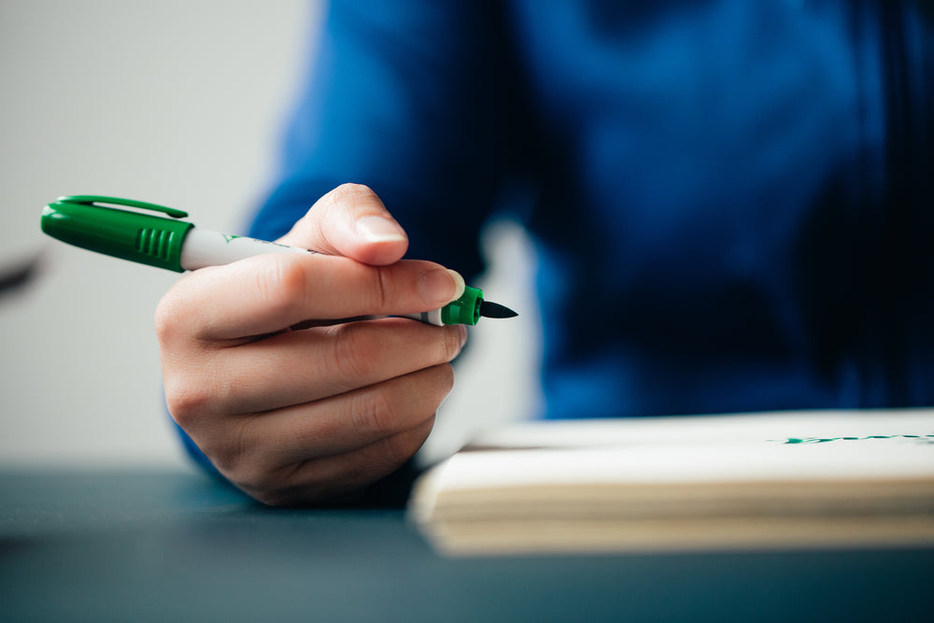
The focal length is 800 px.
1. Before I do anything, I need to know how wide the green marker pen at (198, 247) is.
11 mm.
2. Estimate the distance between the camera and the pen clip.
227 mm.
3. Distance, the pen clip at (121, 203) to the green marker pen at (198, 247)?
27 mm.
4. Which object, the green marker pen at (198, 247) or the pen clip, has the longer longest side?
The green marker pen.
